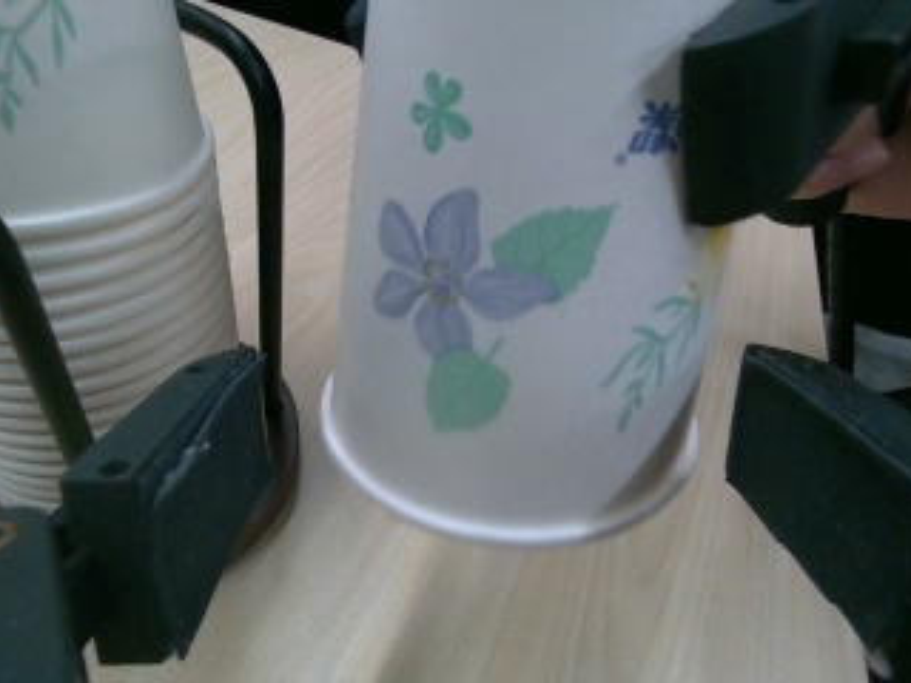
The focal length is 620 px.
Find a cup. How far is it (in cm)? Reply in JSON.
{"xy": [533, 277], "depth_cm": 7.6}
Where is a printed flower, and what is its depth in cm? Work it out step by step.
Position in the image: (436, 277)
Edge pixels: (385, 204), (484, 317)
Apparent span = √((484 − 385)² + (317 − 204)²) = 150 px
Actual span ≈ 2.0 cm
Distance from the camera = focal length × actual span / apparent span = 620 × 2.0 / 150 = 8.3 cm
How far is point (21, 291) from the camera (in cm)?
9.6
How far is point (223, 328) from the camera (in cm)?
15.6
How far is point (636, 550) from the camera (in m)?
0.208
